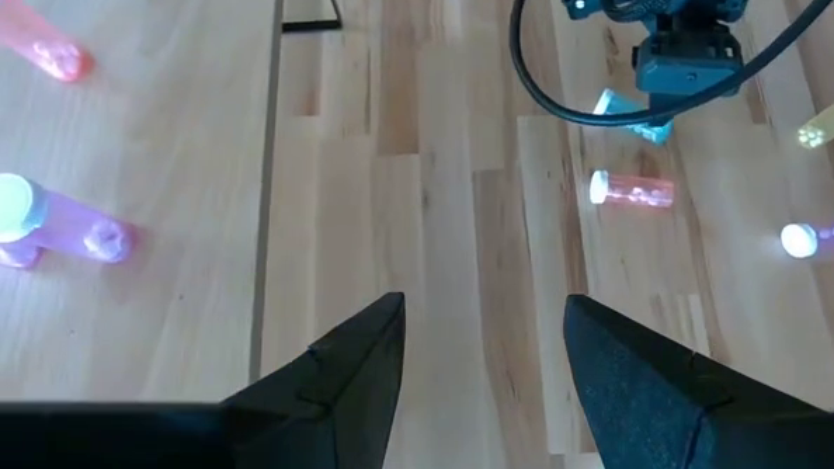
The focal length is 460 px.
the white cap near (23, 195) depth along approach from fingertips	74 millimetres
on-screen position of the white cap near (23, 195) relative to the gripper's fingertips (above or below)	above
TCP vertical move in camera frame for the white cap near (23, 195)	up
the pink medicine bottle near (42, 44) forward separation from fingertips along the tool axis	163 millimetres
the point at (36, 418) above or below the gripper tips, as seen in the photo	below
